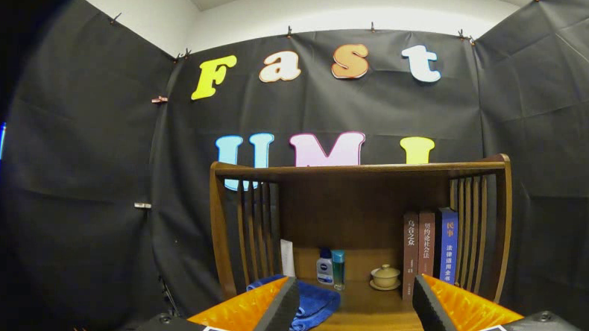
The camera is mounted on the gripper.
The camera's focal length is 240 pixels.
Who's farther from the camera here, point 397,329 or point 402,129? Point 402,129
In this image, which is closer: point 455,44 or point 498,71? Point 498,71
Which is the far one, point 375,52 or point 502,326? Point 375,52
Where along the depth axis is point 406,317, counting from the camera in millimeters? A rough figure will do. 390 millimetres
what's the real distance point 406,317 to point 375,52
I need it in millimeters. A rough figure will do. 1422 millimetres
